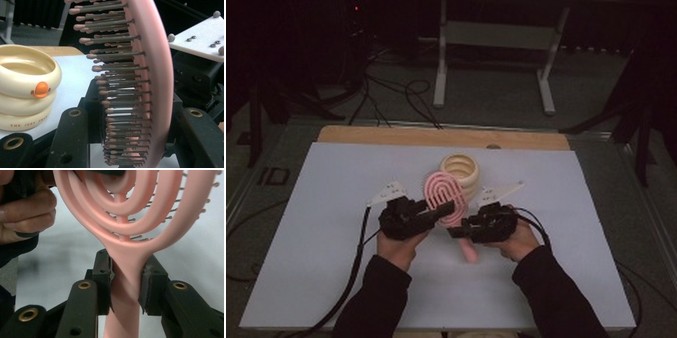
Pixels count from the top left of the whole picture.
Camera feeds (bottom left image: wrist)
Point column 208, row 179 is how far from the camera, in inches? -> 1.7 inches.
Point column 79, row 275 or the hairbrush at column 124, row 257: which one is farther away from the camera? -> Point column 79, row 275 is further away.
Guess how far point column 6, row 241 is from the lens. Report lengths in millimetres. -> I'd say 168 millimetres.
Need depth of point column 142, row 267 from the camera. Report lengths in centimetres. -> Approximately 8.2 centimetres.
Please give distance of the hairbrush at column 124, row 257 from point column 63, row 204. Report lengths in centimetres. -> It comes to 33.9 centimetres.
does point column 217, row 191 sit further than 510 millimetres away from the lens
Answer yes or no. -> no
